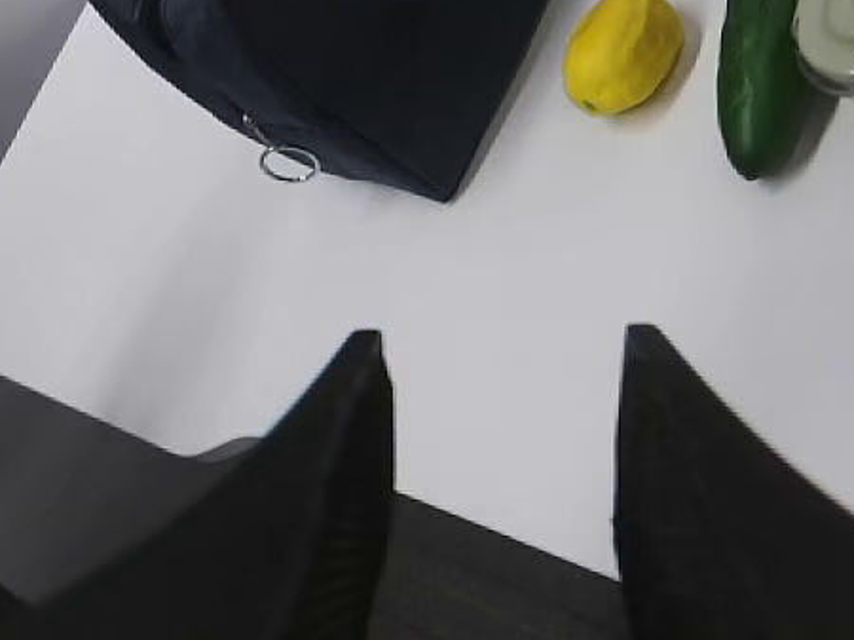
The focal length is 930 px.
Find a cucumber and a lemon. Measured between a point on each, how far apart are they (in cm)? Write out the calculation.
Cucumber: pixel (763, 95), depth ≈ 37.6 cm
Lemon: pixel (625, 44), depth ≈ 42.1 cm
Gap across the image ≈ 5.7 cm
Depth gap = 42.1 - 37.6 = 4.5 cm
Straight-line distance = sqrt(gap across the image^2 + depth gap^2) = sqrt(5.7^2 + 4.5^2) = 7.3 cm
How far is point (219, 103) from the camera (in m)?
0.461
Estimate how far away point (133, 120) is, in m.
0.728
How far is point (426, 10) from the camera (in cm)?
44.1
